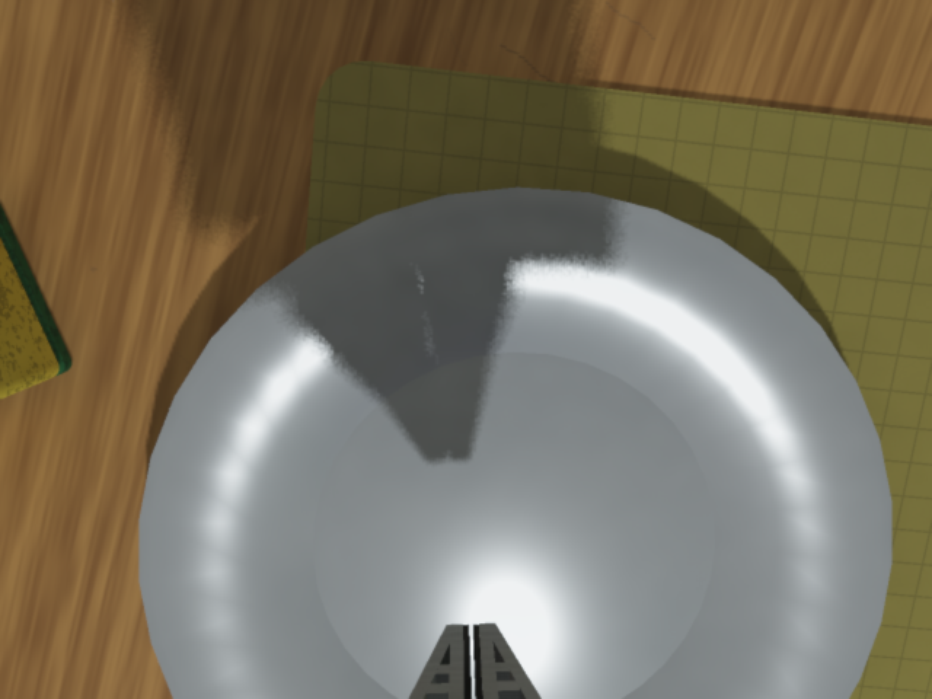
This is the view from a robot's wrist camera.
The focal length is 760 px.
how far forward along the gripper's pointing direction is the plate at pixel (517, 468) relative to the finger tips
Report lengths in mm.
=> Around 47 millimeters forward.
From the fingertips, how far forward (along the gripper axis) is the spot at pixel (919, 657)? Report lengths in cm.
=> Roughly 4.9 centimeters.
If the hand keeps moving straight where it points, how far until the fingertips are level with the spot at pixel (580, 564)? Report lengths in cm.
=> 4.6 centimeters forward.
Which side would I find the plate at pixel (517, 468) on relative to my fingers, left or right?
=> The answer is right.
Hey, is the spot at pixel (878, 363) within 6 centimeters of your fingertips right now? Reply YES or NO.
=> NO.
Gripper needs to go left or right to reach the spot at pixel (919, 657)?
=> Right, that's it.
